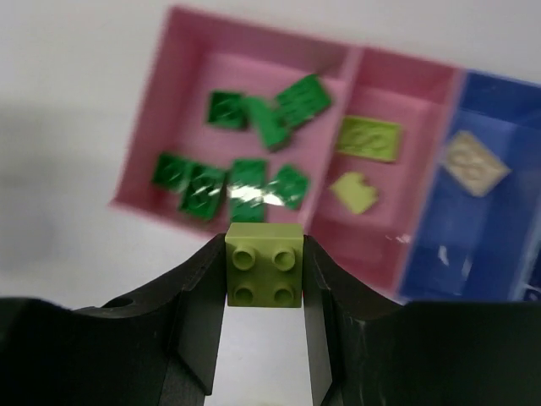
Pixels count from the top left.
How wide does the hand have to open to take the cream lego at (478, 163)?
3.4 centimetres.
For my depth test, please say which of the dark blue bin and the lime-yellow lego at (264, 266) is the farther object.
The dark blue bin.
Depth of the cream lego at (478, 163) from the viewer?
26.5 centimetres.
Can you estimate how long the cream lego at (478, 163) is?
5.2 centimetres.
